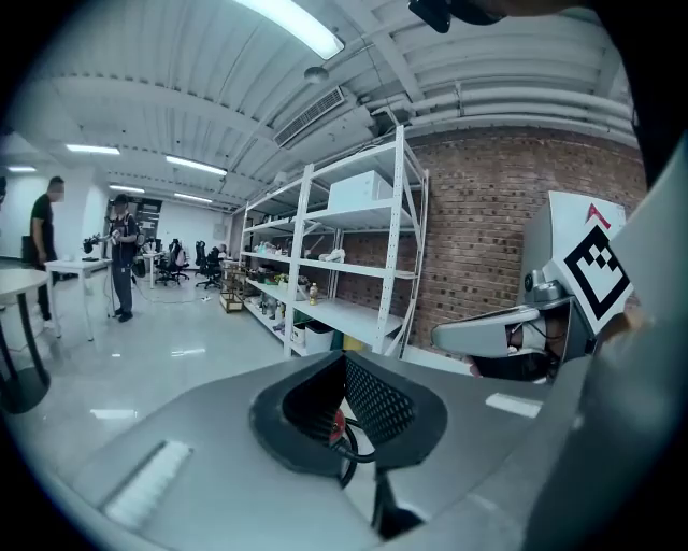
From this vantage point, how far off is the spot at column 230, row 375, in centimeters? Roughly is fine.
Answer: Somewhere near 105 centimeters.
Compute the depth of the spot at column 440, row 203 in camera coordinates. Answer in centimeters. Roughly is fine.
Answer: I'd estimate 127 centimeters.
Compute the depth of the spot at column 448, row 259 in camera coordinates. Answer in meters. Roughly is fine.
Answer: Its depth is about 1.22 meters.
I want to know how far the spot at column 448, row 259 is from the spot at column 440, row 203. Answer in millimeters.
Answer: Roughly 511 millimeters in a straight line.
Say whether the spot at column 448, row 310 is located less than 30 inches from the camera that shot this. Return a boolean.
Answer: False
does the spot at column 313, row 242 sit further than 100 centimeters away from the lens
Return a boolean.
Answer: True
